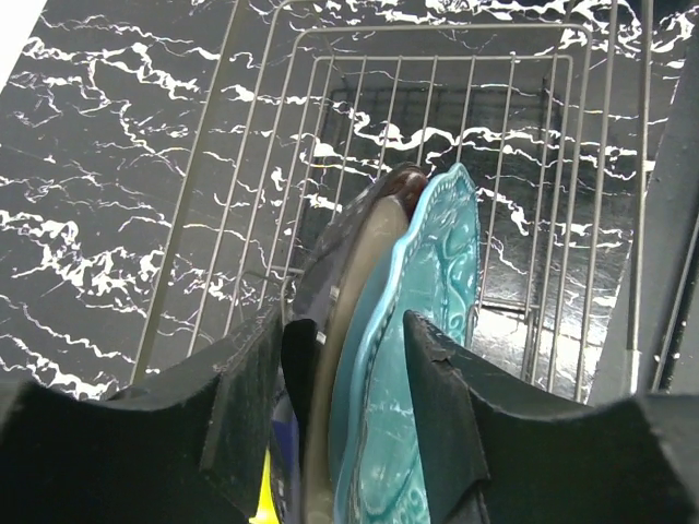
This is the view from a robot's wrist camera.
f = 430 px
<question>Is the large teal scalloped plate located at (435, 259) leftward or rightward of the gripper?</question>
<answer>right</answer>
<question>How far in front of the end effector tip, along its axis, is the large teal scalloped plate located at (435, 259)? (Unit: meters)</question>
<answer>0.072m</answer>
